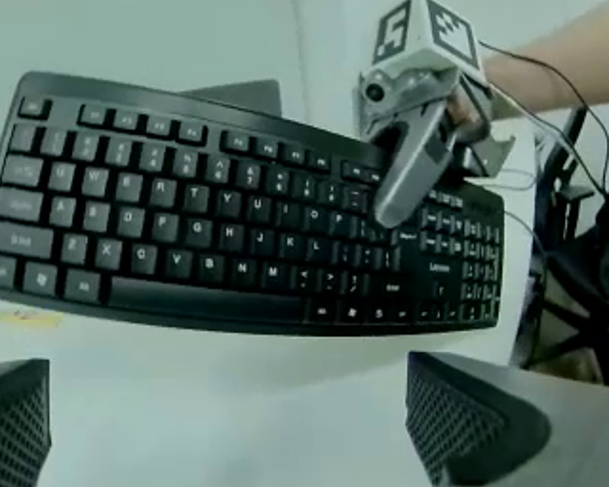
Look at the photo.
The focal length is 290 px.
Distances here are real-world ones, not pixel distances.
d(the spot at x=113, y=179, the spot at x=82, y=25): 72.3 centimeters.
keyboard (x, y): x=198, y=231
